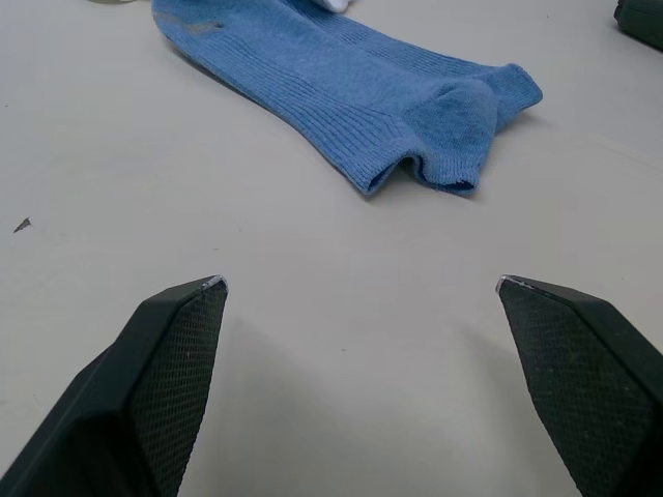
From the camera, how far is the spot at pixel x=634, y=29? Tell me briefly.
I'd say 32.7 cm.
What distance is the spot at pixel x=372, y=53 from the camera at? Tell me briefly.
25.5 cm or so.
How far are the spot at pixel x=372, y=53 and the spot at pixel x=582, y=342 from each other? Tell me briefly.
Around 23.3 cm, point to point.
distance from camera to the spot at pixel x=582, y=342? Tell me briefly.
Roughly 7.0 cm from the viewpoint.
